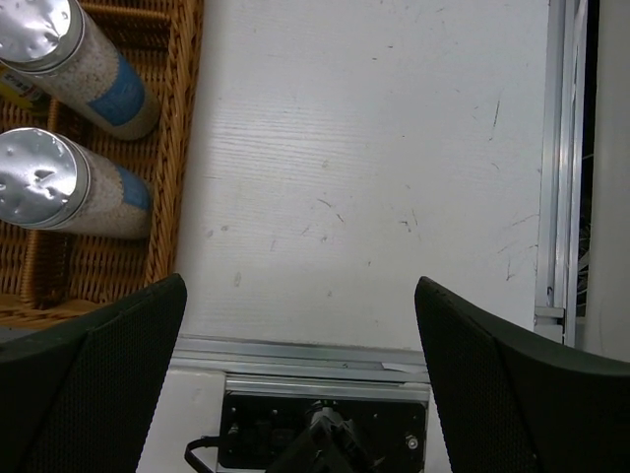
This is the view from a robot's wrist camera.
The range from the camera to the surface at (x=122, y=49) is 37 cm.
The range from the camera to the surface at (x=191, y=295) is 37 cm.
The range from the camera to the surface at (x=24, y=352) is 8 cm.
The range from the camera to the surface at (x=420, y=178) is 40 cm.
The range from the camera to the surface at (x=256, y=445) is 37 cm.
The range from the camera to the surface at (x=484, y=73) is 41 cm.
